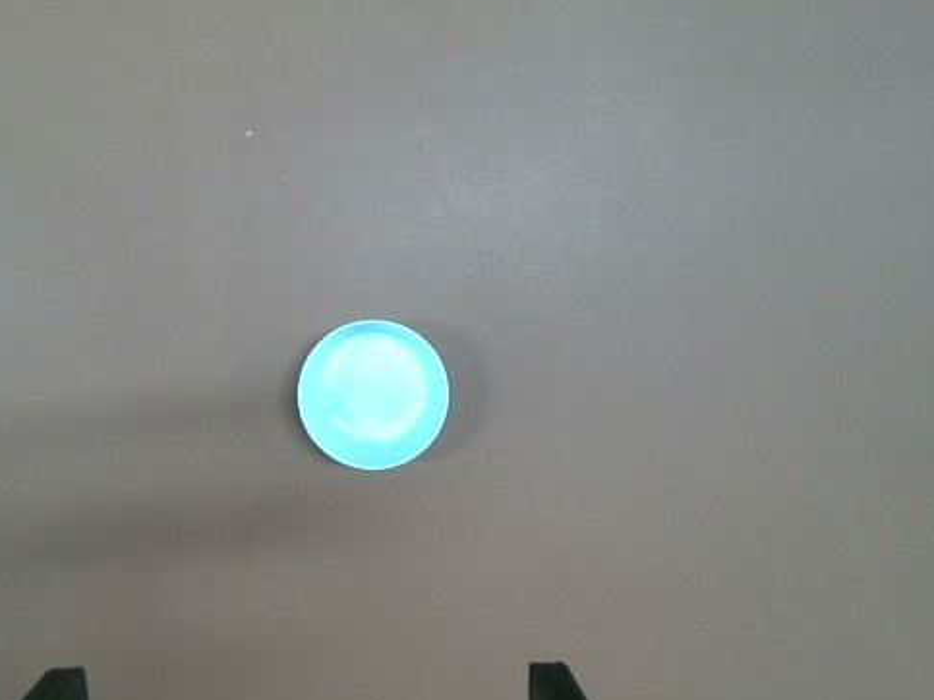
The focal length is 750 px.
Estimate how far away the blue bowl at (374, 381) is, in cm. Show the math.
Physical size: about 12.1 cm
Opposite edges: (298, 395), (447, 395)
Apparent size = 447 - 298 = 149 px
Distance = focal length * physical size / apparent size = 750 * 12.1 / 149 = 60.9 cm
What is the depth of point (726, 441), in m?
0.632
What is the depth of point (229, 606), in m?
0.674
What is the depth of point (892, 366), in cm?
61.6
